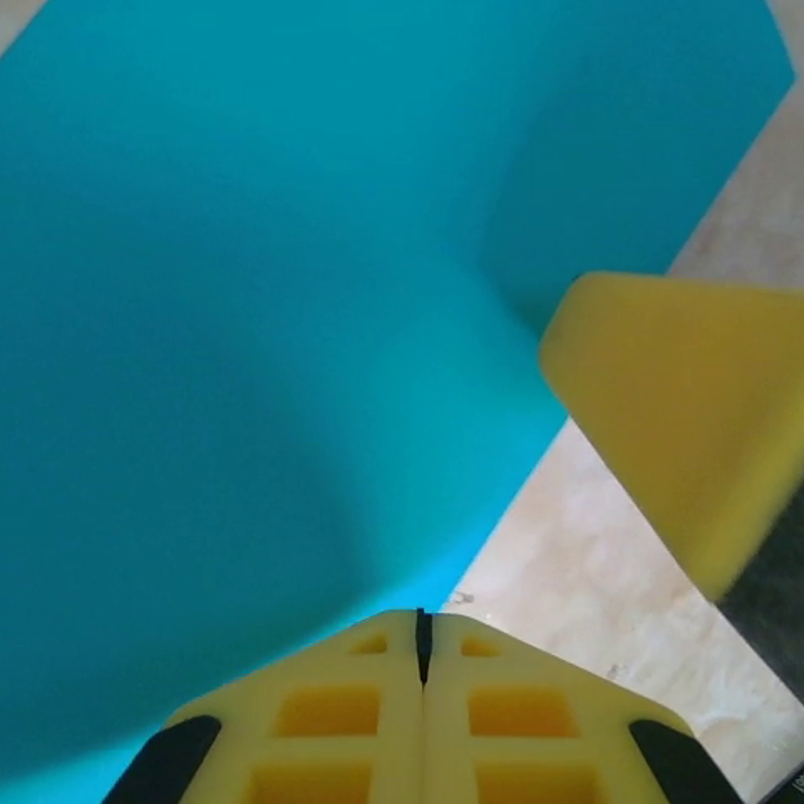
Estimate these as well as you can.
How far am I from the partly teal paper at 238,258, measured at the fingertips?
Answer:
0.059 metres
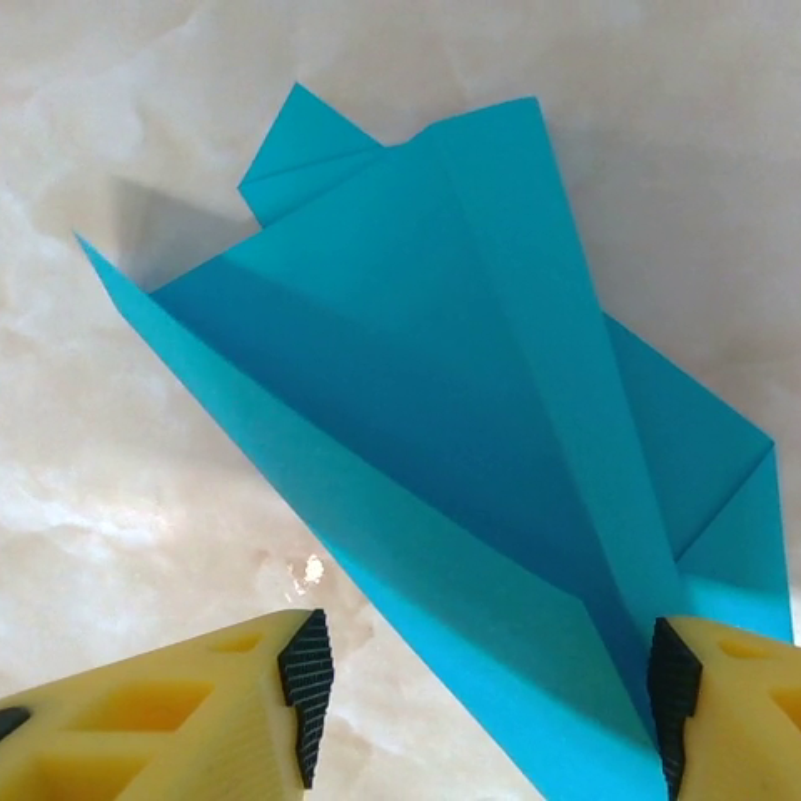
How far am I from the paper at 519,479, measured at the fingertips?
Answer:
0.027 metres
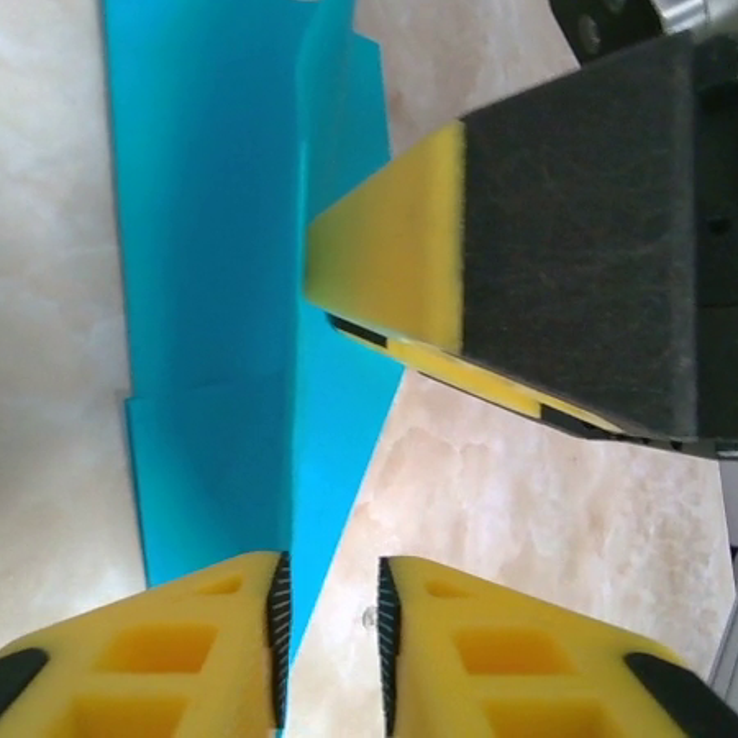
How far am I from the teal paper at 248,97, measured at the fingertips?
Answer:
0.116 metres
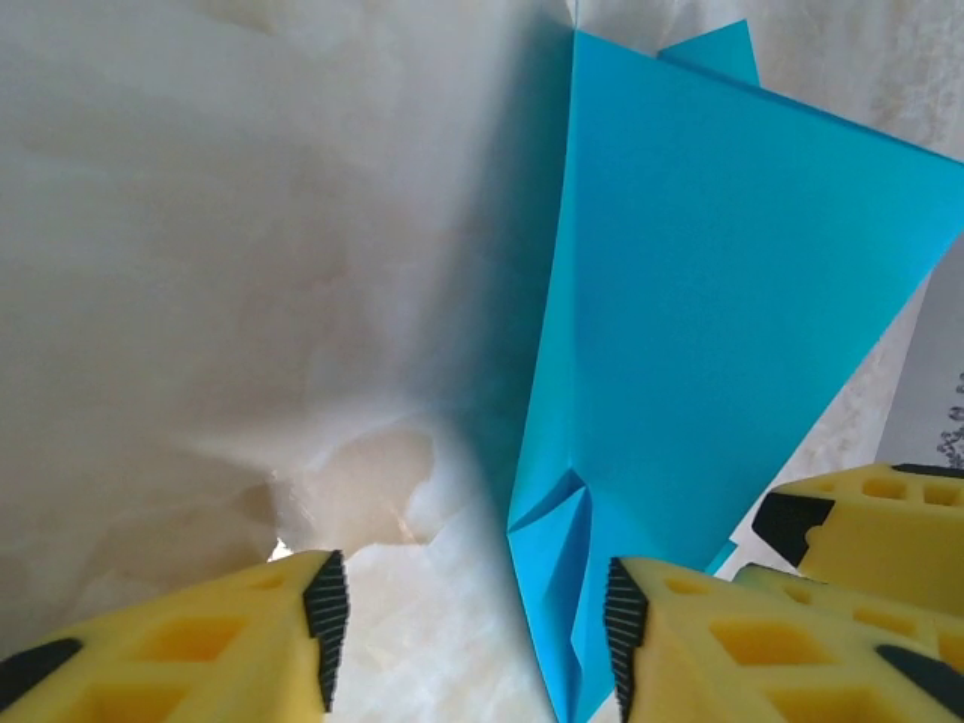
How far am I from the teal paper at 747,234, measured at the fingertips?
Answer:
0.079 metres
